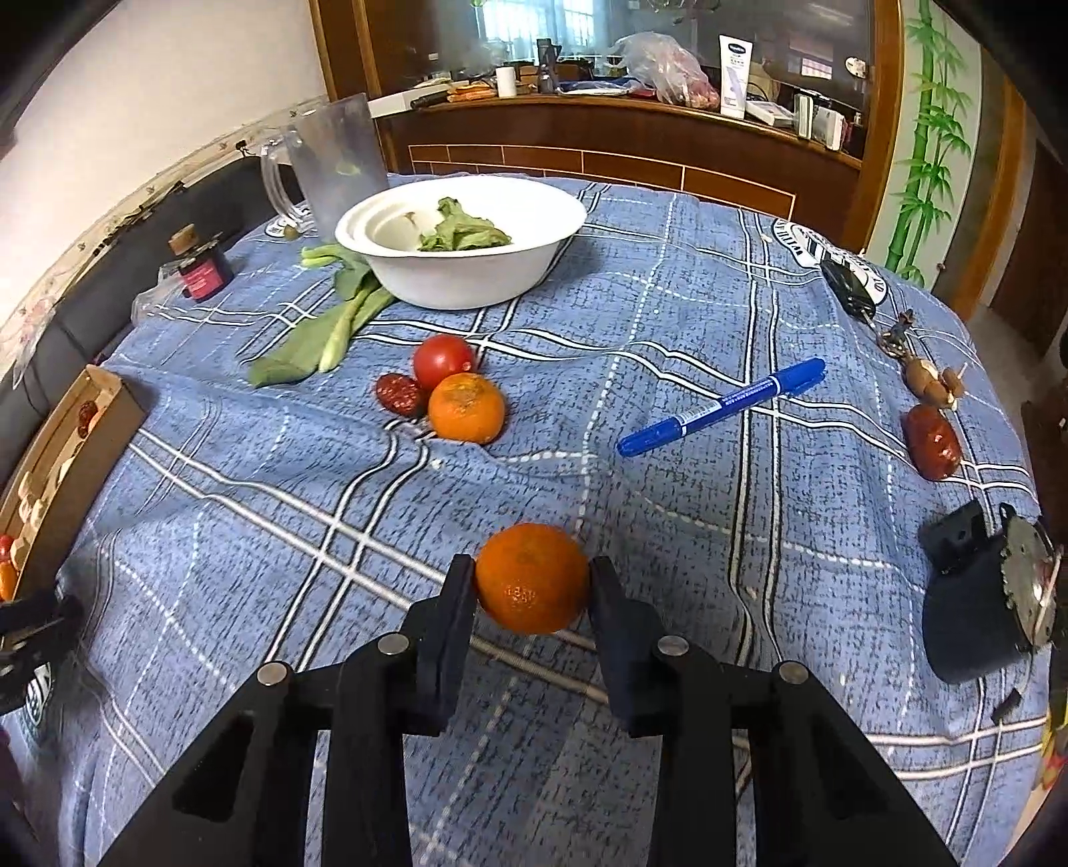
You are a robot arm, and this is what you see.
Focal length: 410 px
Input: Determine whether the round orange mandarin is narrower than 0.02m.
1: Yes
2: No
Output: 2
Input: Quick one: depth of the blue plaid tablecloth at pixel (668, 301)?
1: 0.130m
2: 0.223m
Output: 2
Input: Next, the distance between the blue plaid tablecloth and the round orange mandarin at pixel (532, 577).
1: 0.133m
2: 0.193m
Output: 2
